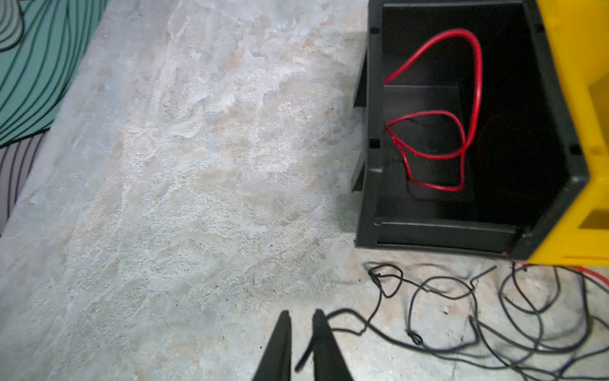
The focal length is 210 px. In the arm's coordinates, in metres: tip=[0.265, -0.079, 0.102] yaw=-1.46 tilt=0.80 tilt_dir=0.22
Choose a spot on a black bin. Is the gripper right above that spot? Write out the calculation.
Black bin: at (527, 176)
Spot straight below the gripper: (310, 297)
Offset right in the image ≈ 0.150 m
Offset up in the image ≈ 0.074 m
Image right, in the arm's axes = (cos(yaw), sin(yaw)) = (cos(-1.46), sin(-1.46)) = (0.111, -0.994)
Image up, in the arm's axes = (-sin(yaw), cos(yaw)) = (0.994, 0.111)
Move = offset right * image right + offset up * image up = 0.150 * (0.111, -0.994) + 0.074 * (0.994, 0.111) = (0.090, -0.141) m
Target = tip + move = (0.265, -0.079) + (0.090, -0.141) = (0.355, -0.220) m
Distance to move = sqrt(0.090^2 + (-0.141)^2) = 0.167 m
Lined up (within 0.02 m)? 0.167 >= 0.02, so no
